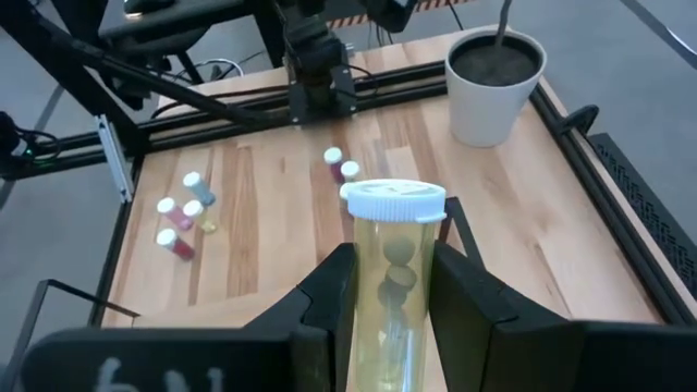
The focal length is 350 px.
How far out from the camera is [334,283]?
79 millimetres

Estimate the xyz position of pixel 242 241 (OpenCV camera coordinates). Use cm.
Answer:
(-16.5, 6.7, 54.6)

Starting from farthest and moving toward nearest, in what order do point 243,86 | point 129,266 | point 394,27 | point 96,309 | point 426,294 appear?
point 243,86 > point 129,266 > point 96,309 > point 394,27 > point 426,294

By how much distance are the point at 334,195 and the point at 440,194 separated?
47.7 centimetres

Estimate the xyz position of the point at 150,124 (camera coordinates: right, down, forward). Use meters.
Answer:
(-0.380, -0.139, 0.675)

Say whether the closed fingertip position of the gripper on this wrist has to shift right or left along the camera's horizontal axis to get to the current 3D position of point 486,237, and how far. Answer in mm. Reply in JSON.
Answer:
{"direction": "right", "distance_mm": 182}

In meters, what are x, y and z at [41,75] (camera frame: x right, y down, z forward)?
(-1.977, -0.782, 2.261)

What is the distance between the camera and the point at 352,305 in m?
0.09

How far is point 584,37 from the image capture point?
2090 mm

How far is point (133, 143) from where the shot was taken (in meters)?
0.65

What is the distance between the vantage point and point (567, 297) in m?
0.44

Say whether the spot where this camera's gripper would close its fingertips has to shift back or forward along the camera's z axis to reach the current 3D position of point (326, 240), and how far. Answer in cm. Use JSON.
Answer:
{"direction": "forward", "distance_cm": 42.0}

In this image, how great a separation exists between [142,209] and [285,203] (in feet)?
0.84

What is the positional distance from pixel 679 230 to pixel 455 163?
54.1 centimetres

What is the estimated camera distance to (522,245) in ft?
1.59

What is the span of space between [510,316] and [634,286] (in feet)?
1.66

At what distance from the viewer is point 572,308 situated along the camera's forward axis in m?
0.43

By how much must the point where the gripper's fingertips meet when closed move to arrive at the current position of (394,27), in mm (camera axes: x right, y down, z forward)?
(37, -198, 266)

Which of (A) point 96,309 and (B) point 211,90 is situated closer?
(A) point 96,309

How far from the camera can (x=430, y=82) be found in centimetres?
68.4

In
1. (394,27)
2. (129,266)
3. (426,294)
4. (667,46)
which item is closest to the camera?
(426,294)

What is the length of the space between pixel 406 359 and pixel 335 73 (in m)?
0.61

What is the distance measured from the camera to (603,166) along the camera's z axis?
0.53 m

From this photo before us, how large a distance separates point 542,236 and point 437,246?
18.12 inches

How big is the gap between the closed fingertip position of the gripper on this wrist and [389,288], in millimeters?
14

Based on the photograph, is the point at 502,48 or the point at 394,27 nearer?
the point at 394,27

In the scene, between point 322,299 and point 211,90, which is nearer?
point 322,299
